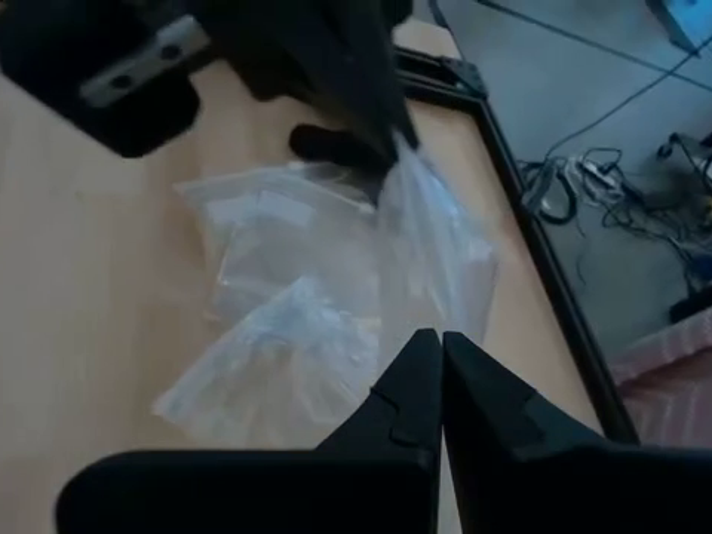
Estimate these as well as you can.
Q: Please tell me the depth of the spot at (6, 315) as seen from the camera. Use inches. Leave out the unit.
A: 11.8
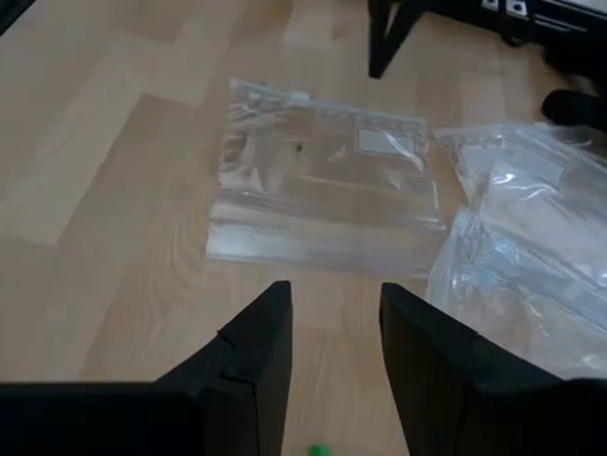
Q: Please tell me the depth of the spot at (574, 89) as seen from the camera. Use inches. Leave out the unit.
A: 16.7
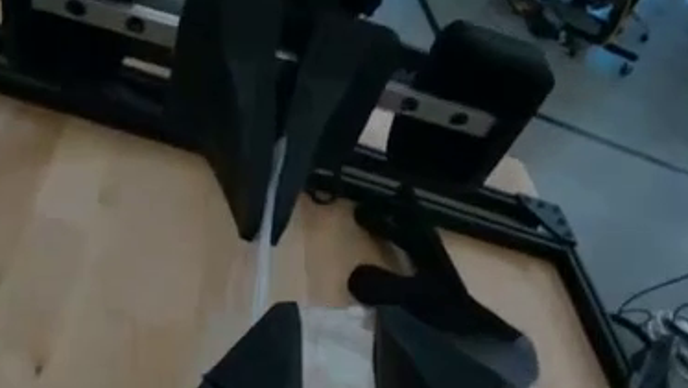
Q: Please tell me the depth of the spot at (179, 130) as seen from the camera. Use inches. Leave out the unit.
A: 8.2
